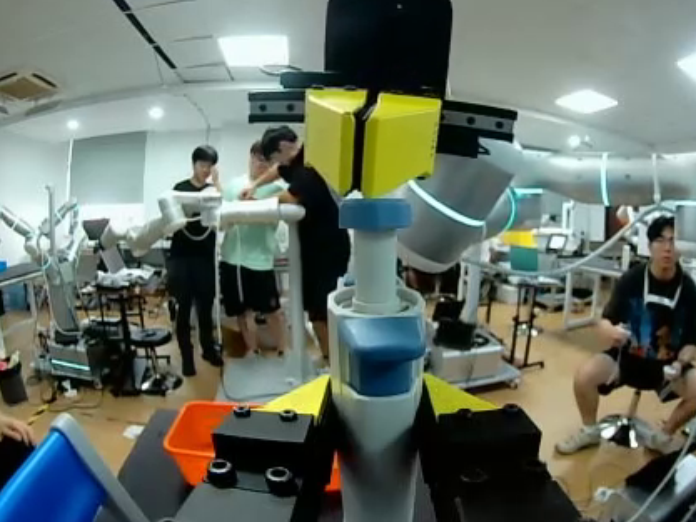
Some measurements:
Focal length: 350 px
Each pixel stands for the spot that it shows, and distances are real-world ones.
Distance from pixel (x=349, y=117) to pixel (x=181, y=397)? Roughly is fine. 2.5 metres
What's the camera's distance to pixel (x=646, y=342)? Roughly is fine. 1.2 metres
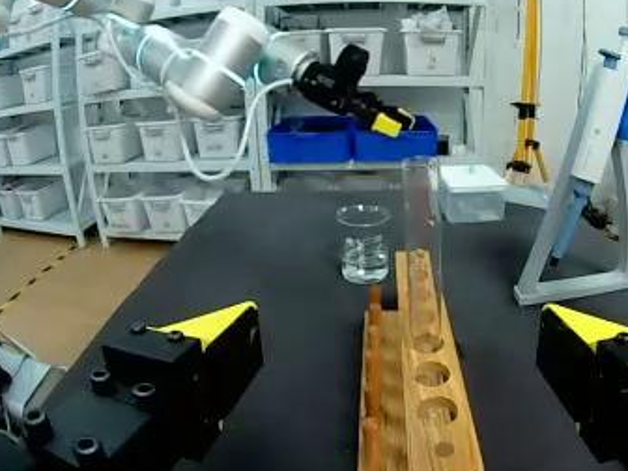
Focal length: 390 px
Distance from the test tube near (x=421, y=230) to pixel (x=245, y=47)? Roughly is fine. 0.5 metres
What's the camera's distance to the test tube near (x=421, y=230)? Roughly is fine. 0.2 metres
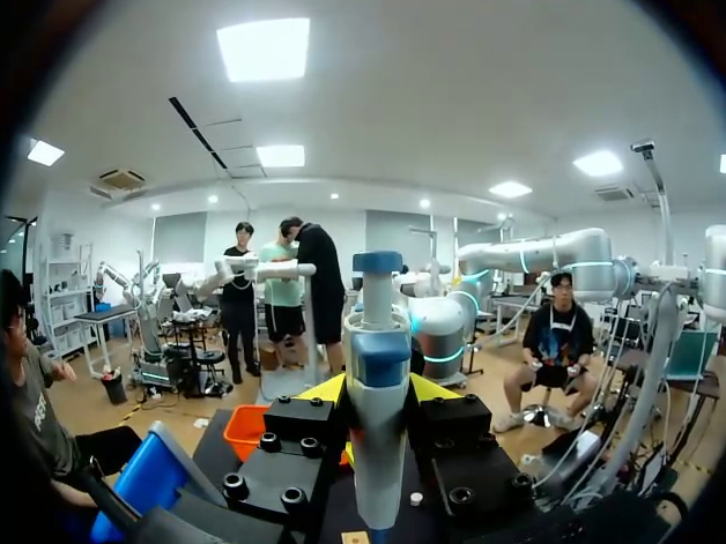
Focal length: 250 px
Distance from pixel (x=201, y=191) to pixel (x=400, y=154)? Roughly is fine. 3.2 metres
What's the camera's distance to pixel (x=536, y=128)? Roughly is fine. 1.7 metres
